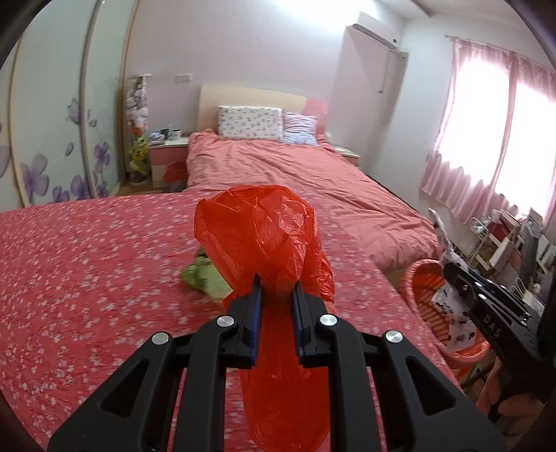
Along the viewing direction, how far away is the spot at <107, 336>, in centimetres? 16.8 cm.
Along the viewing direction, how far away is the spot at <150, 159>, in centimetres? 187.4 cm.
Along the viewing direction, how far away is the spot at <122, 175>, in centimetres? 190.2 cm.
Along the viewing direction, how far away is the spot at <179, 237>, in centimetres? 33.8 cm.
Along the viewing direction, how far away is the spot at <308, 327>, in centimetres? 7.1 cm.
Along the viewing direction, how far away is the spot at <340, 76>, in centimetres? 215.9 cm.
